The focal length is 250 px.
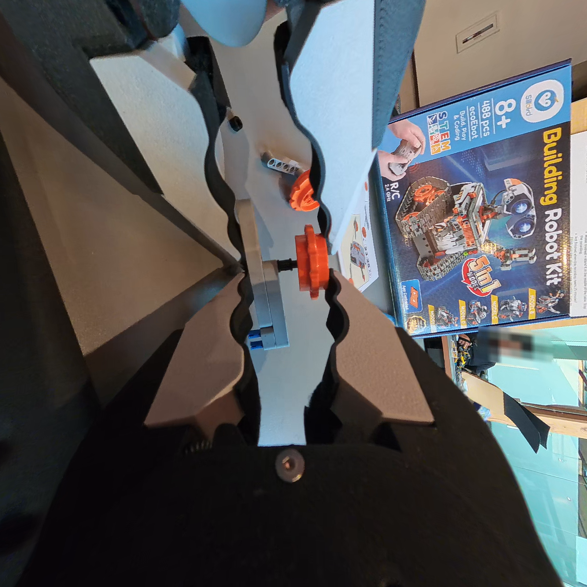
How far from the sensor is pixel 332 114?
0.260ft

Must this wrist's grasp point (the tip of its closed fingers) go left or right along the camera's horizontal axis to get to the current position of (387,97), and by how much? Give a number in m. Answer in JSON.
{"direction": "right", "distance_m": 0.031}

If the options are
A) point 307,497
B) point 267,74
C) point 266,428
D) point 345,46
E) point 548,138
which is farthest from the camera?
point 548,138

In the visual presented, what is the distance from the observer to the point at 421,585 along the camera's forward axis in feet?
0.121

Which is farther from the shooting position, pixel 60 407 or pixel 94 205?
pixel 94 205

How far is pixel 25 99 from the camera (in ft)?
0.270

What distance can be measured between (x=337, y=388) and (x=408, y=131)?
0.380 meters

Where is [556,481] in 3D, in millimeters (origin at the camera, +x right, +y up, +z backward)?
(3877, -2777, -3634)

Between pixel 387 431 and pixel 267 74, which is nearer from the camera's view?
pixel 387 431

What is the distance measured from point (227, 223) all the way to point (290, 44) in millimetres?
63

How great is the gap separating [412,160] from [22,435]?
41.8 cm

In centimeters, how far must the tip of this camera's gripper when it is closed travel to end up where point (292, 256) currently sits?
5.0

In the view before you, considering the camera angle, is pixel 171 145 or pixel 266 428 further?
pixel 266 428

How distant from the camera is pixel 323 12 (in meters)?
0.061

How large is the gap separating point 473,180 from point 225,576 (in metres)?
0.429

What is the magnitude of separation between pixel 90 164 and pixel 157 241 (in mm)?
36

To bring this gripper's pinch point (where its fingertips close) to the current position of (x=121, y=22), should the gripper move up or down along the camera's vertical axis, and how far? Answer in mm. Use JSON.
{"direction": "up", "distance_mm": 55}

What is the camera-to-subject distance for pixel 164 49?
0.071 metres

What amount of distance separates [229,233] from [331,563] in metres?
0.110

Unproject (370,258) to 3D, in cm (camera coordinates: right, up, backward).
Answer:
(11.0, 5.0, -35.1)

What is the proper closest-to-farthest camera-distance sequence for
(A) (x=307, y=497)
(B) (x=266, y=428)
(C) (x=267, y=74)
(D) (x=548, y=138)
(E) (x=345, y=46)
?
(A) (x=307, y=497) → (E) (x=345, y=46) → (B) (x=266, y=428) → (C) (x=267, y=74) → (D) (x=548, y=138)

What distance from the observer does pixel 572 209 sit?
37.9cm

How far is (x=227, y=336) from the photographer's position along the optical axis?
0.088 m

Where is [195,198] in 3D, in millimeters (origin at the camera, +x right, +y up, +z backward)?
(-39, 38, -98)

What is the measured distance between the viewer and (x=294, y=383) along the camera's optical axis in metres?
0.193

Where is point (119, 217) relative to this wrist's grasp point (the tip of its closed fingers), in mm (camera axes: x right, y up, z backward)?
(-71, 19, 51)

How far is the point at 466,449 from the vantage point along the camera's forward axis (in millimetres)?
56
